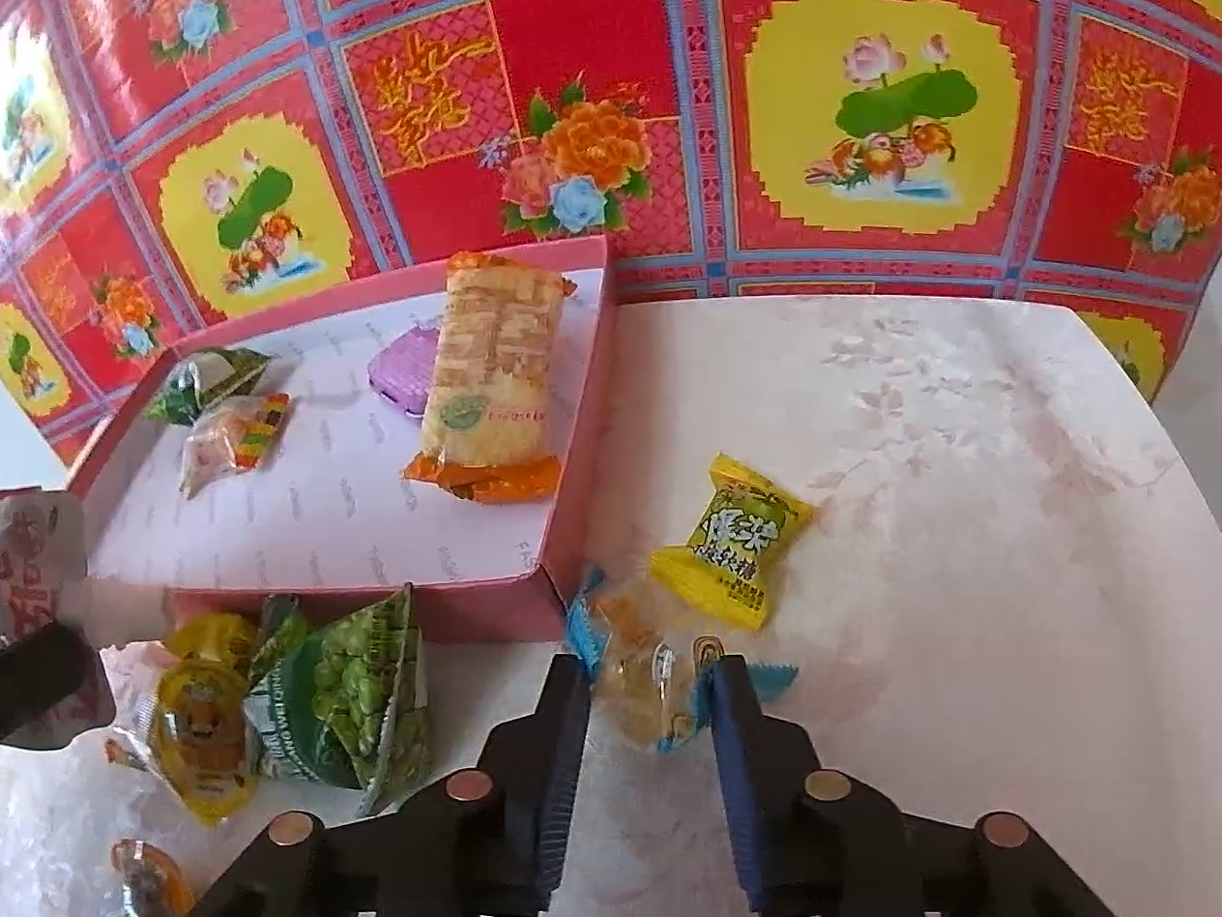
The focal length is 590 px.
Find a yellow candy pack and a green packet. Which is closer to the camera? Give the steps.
Yellow candy pack: pixel (750, 522), depth ≈ 15.1 cm
Green packet: pixel (337, 697), depth ≈ 12.0 cm
Compare the depths: 12.0 < 15.1
Closer: green packet
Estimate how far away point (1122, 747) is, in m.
0.11
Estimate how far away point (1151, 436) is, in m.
0.16
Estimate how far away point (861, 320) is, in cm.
22.5
